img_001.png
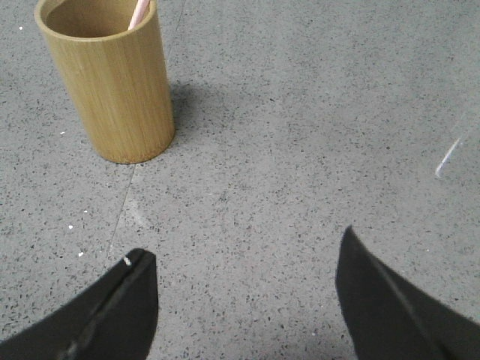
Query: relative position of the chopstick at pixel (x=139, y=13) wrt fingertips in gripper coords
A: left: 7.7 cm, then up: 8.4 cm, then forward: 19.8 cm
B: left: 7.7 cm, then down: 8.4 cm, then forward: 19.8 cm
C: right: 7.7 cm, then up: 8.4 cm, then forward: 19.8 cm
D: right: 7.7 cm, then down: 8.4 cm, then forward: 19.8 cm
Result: A: left: 7.7 cm, then up: 8.4 cm, then forward: 19.8 cm
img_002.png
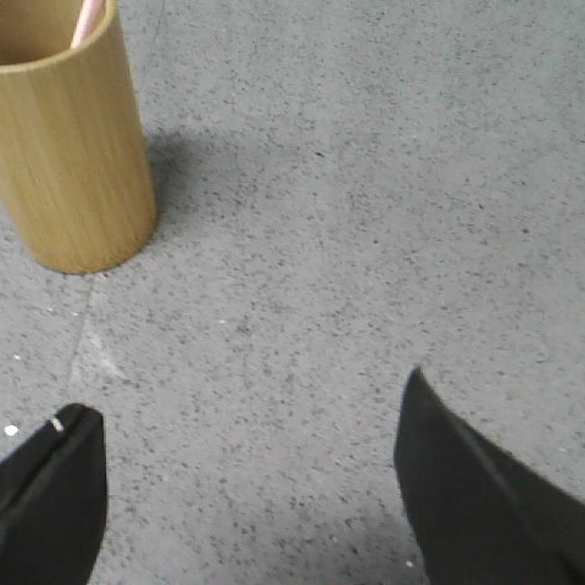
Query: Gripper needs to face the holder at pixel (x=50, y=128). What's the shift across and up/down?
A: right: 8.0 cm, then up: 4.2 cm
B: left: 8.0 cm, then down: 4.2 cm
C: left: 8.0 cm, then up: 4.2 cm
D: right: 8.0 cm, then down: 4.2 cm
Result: C: left: 8.0 cm, then up: 4.2 cm
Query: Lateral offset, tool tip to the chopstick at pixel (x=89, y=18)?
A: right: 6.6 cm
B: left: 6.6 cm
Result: B: left: 6.6 cm
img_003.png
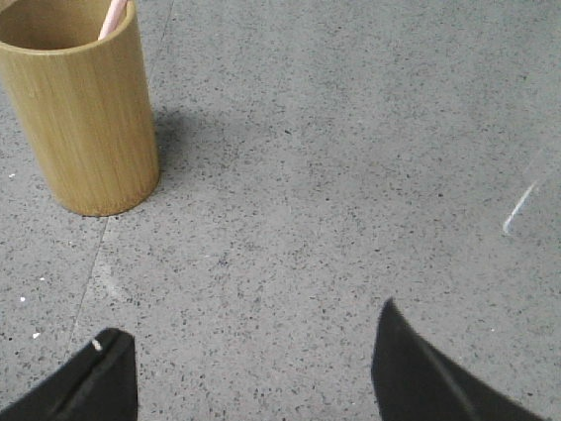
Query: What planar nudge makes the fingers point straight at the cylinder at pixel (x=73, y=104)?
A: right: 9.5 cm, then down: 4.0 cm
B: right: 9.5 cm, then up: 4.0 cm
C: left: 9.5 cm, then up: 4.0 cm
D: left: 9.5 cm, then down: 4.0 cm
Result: C: left: 9.5 cm, then up: 4.0 cm
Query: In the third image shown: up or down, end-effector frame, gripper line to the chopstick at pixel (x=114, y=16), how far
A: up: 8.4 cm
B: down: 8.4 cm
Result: A: up: 8.4 cm
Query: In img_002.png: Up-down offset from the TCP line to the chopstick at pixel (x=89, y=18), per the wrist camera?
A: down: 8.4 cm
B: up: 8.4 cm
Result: B: up: 8.4 cm
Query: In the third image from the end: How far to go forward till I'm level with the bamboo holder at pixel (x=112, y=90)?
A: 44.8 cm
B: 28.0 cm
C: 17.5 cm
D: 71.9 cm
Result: C: 17.5 cm
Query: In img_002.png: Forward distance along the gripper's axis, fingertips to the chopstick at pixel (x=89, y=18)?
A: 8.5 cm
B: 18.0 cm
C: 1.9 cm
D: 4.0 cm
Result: B: 18.0 cm
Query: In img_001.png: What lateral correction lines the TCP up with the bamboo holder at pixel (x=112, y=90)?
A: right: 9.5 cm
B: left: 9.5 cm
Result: B: left: 9.5 cm
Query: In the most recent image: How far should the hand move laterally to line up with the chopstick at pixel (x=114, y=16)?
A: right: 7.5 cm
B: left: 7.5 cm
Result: B: left: 7.5 cm
